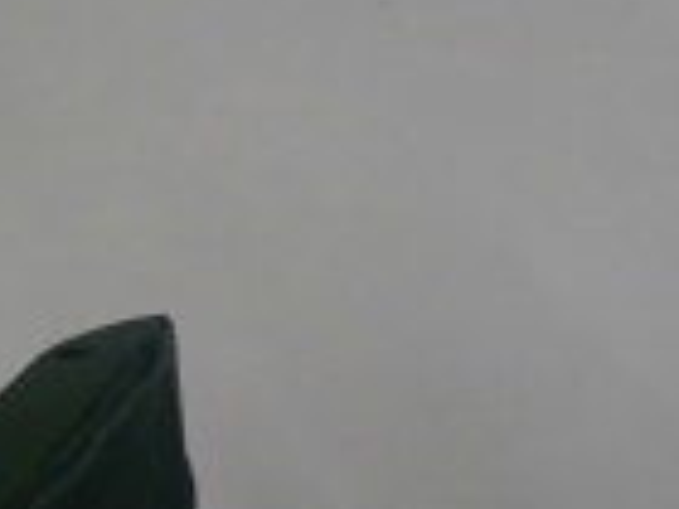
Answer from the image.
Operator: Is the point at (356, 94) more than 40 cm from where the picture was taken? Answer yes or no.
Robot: no
